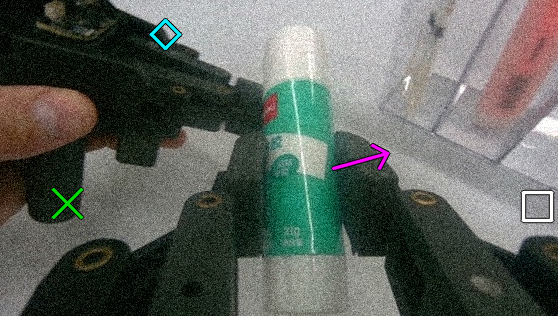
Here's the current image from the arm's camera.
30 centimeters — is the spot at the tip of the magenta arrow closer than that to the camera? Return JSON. {"result": true}
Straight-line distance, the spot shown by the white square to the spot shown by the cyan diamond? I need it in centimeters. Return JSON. {"result_cm": 22.9}
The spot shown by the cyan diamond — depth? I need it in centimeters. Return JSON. {"result_cm": 15.2}
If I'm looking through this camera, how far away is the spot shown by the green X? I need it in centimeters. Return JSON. {"result_cm": 14.6}
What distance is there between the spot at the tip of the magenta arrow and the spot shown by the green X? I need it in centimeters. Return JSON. {"result_cm": 19.0}
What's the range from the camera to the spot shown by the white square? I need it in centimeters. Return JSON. {"result_cm": 16.3}
